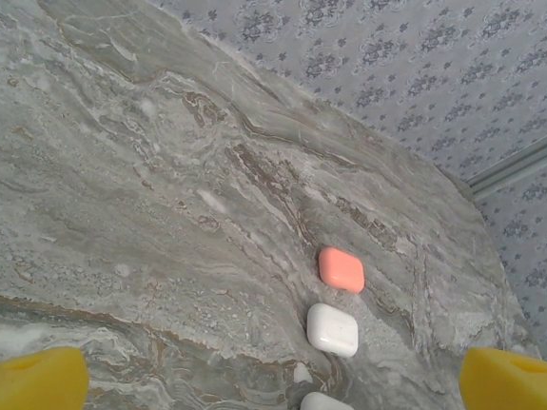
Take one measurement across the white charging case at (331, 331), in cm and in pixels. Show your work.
Real size ≈ 4.3 cm
Edge pixels: (325, 351), (339, 310)
Size in pixels = √((339 − 325)² + (351 − 310)²) = 43 px
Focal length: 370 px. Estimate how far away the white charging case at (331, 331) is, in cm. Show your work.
Depth = focal length × real size / size in pixels = 370 × 4.3 / 43 = 37.0 cm
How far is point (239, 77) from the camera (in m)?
0.48
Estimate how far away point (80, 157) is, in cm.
29.5
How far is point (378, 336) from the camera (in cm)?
42.0
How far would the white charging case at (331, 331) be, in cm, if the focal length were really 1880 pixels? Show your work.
Depth = focal length × real size / size in pixels = 1880 × 4.3 / 43 = 188.0 cm
